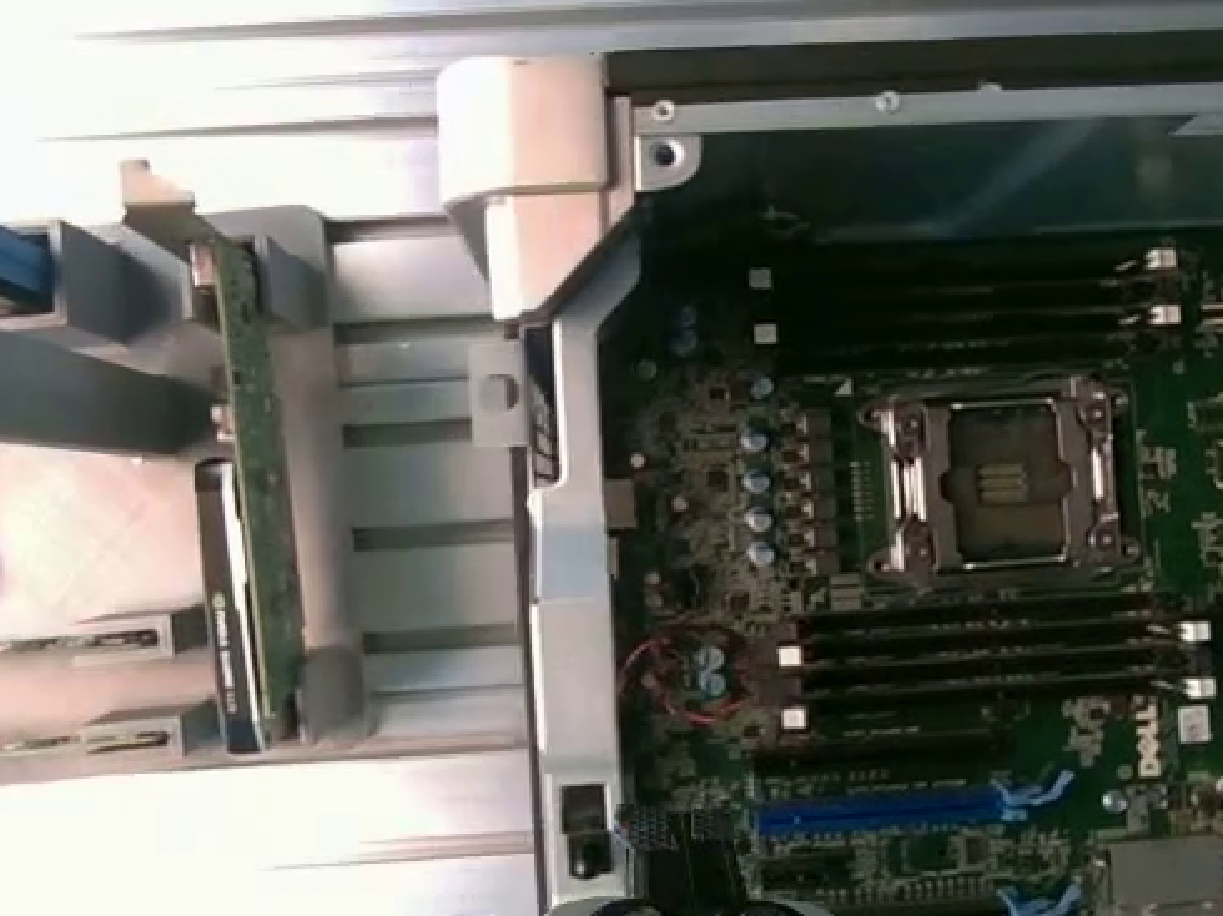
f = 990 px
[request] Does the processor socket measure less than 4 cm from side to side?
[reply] No.
